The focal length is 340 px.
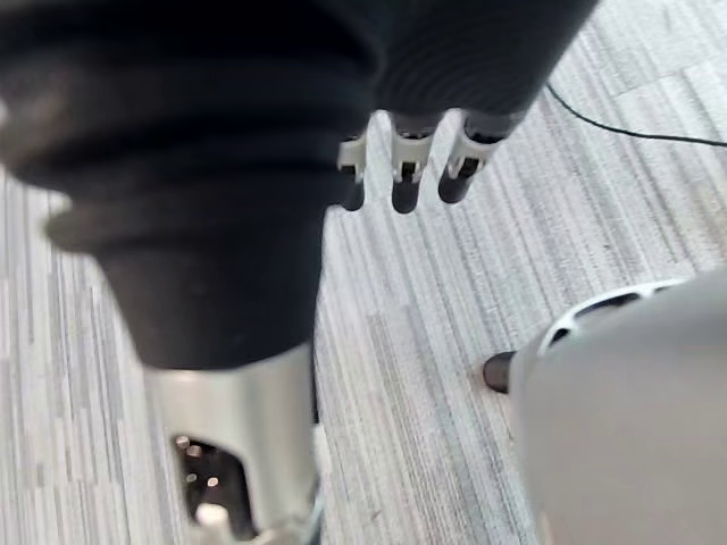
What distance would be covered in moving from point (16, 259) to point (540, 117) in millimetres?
1510

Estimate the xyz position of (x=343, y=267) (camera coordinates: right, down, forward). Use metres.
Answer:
(-0.022, -0.036, 0.674)

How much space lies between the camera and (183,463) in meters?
0.091

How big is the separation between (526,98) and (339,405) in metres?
0.627

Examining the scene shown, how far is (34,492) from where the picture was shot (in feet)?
2.971

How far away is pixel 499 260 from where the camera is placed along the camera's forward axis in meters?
0.578

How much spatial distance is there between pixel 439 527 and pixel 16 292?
4.446ft

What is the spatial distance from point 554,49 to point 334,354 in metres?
0.627

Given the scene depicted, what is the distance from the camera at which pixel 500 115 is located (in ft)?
0.245

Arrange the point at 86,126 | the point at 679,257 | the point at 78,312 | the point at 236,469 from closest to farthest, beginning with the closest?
the point at 86,126
the point at 236,469
the point at 679,257
the point at 78,312

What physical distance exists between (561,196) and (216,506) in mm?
641

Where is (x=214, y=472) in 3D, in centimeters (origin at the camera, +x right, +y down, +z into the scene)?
(-3.4, 4.5, 8.2)

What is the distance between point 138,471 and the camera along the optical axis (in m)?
0.786

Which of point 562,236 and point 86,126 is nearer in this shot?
point 86,126

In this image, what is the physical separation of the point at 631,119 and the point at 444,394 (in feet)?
1.770

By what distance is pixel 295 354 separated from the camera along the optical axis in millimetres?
68

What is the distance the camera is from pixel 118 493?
798mm

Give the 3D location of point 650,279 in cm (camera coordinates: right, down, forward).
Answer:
(43.9, -0.8, 50.6)

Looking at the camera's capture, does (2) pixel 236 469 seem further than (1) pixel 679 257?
No

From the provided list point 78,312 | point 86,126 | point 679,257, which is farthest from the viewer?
point 78,312

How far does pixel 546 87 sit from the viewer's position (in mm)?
595

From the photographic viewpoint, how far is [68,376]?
916mm

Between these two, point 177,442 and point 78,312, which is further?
point 78,312
